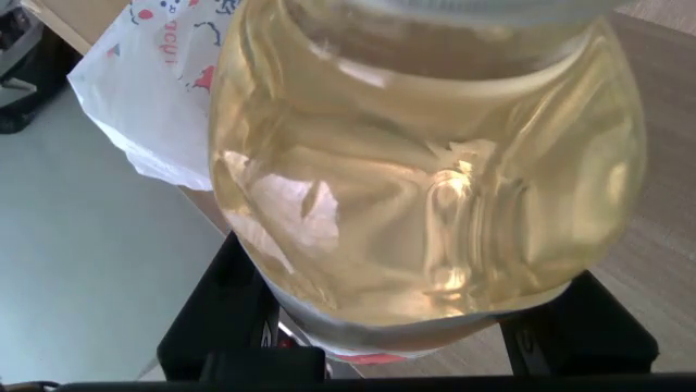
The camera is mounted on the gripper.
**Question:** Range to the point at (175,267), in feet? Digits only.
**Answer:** 4

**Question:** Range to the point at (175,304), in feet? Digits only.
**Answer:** 4

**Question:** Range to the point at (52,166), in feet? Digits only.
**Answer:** 5

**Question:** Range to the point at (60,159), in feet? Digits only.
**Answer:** 5

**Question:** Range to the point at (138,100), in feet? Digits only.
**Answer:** 1

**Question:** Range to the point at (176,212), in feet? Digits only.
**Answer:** 4

